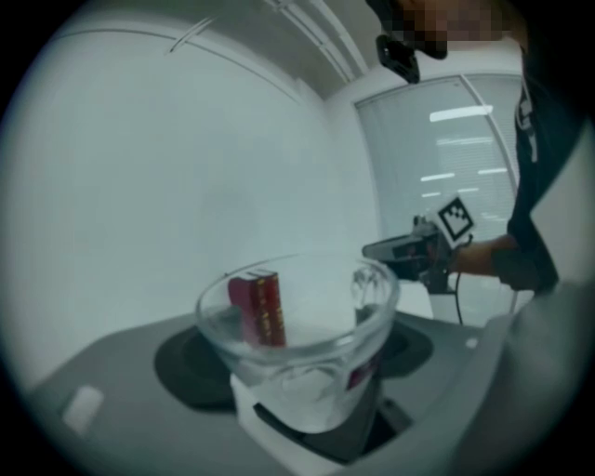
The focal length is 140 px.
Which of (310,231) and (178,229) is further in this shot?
(310,231)

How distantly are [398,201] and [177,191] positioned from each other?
122.2 centimetres

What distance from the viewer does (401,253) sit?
0.198 m

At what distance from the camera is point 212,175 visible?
0.405m

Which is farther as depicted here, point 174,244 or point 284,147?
point 284,147

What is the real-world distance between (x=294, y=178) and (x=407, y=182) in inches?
32.21

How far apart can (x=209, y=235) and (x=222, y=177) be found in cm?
21.0

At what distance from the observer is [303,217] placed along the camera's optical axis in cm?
75.4

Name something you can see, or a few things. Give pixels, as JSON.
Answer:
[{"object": "cup", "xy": [296, 320]}]

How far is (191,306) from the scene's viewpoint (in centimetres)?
33.2

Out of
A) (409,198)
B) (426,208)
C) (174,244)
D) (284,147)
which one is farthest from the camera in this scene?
(409,198)

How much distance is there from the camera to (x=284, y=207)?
0.650 metres

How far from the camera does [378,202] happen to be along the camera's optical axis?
0.974 meters

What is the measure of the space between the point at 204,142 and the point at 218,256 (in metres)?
0.398

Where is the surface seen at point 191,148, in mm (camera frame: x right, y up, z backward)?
(-350, 296, -343)

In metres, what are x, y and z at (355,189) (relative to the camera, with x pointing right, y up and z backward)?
(0.475, 0.414, -1.083)

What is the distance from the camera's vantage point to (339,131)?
1137mm

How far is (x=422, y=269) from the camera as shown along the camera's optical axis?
207 millimetres
